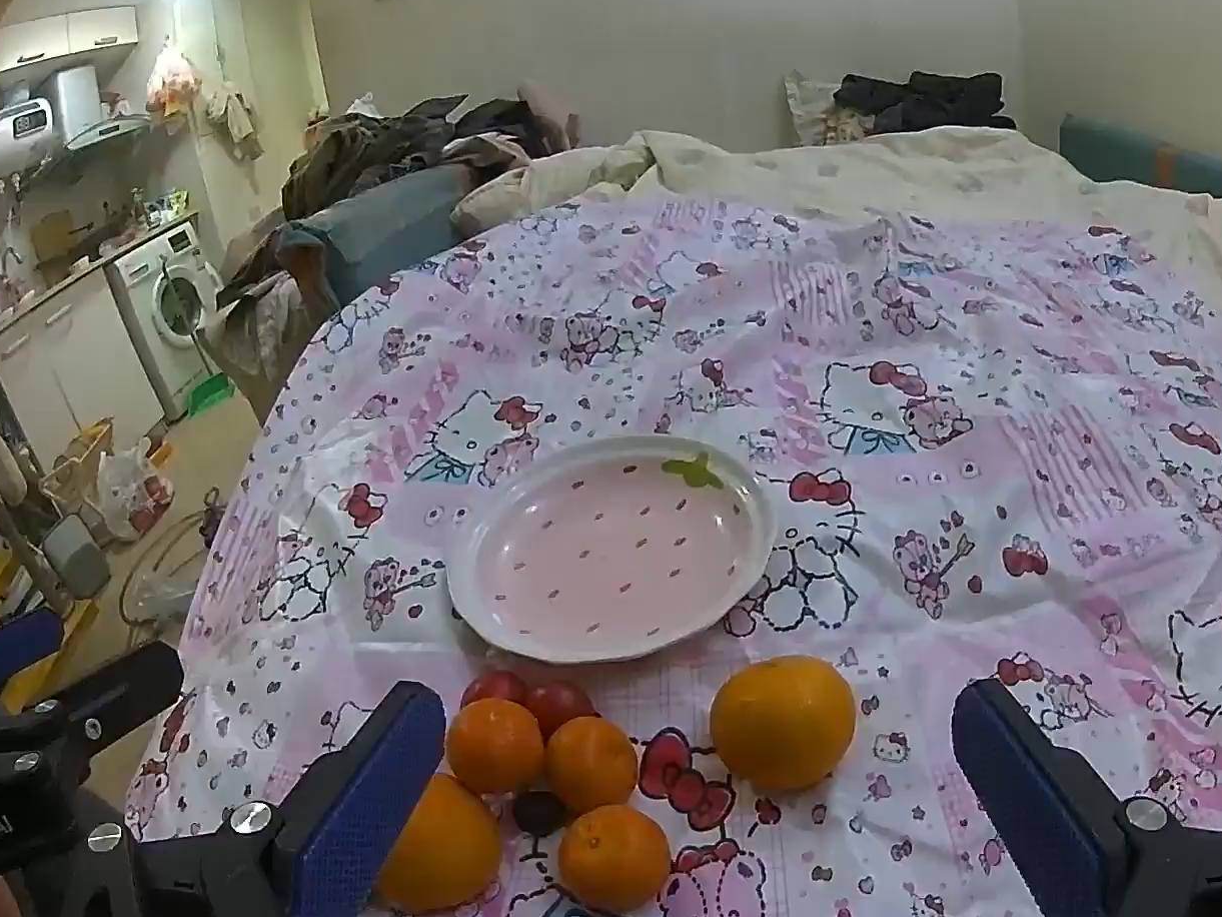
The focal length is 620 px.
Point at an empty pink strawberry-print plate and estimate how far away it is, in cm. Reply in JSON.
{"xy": [615, 569], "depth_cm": 37.3}
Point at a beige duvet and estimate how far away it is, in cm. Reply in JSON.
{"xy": [924, 165], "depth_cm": 110.4}
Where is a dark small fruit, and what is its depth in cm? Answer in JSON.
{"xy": [537, 812], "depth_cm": 24.2}
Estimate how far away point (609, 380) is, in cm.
53.2
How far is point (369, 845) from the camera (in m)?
0.07
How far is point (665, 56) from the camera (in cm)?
133.0
